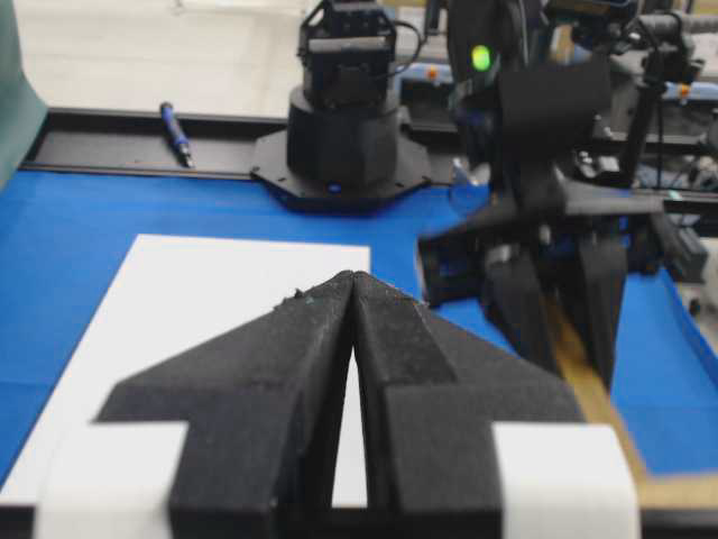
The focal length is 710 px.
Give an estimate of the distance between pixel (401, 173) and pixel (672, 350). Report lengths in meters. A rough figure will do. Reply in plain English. Around 0.73 m.
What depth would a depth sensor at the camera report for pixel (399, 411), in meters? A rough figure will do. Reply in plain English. 0.06 m, roughly.
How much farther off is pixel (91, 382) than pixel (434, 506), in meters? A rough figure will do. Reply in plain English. Pixel (91, 382) is farther by 0.05 m.
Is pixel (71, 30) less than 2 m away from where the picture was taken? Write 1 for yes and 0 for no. 0
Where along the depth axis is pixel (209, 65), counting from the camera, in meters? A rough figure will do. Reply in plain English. Depth: 3.00 m.
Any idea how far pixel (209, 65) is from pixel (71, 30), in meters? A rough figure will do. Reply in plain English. Just about 0.82 m.
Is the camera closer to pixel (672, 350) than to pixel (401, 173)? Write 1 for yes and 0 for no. 1
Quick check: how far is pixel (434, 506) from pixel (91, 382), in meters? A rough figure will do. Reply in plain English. Roughly 0.07 m.
